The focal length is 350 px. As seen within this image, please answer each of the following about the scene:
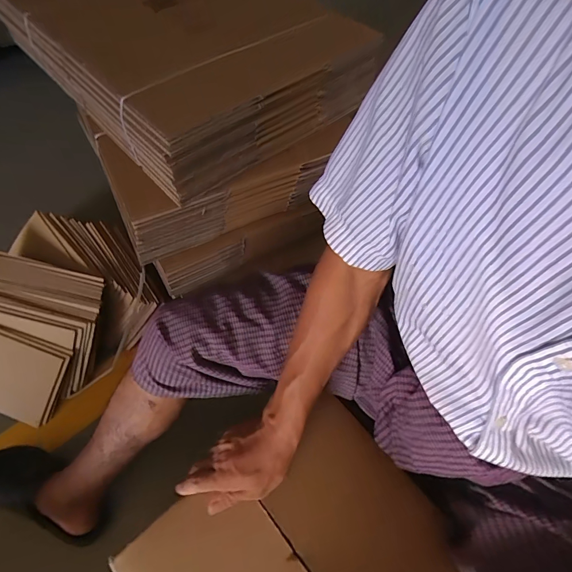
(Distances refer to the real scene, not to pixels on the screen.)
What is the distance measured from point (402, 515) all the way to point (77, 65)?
2.613ft

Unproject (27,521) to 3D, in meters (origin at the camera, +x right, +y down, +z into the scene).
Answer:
(-0.434, 0.390, 0.588)

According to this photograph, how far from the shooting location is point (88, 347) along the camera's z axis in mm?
720

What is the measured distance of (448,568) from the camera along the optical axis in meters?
0.456

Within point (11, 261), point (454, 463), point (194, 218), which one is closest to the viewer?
point (454, 463)

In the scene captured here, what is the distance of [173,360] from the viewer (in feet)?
1.529

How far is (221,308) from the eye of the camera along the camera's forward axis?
470 millimetres

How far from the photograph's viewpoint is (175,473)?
0.704m

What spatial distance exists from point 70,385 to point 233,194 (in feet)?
1.734

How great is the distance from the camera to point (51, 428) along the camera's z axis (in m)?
0.713

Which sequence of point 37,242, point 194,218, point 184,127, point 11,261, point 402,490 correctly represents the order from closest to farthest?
point 402,490 → point 194,218 → point 184,127 → point 11,261 → point 37,242

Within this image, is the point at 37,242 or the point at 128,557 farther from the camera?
the point at 37,242

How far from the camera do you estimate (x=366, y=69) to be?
2.061ft

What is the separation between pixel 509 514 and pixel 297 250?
1.949ft

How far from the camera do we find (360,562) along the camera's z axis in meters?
0.474

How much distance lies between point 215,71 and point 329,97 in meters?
0.206

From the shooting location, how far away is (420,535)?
1.578 feet

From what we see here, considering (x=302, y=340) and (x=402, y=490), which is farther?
(x=402, y=490)

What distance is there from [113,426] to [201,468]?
0.199 meters

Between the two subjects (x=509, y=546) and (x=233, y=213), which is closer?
(x=509, y=546)

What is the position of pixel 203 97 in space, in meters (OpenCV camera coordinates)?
(-0.151, -0.342, 0.601)

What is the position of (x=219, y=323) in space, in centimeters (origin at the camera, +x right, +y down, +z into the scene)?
(-9.0, 4.7, 46.2)

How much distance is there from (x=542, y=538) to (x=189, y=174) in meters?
0.579
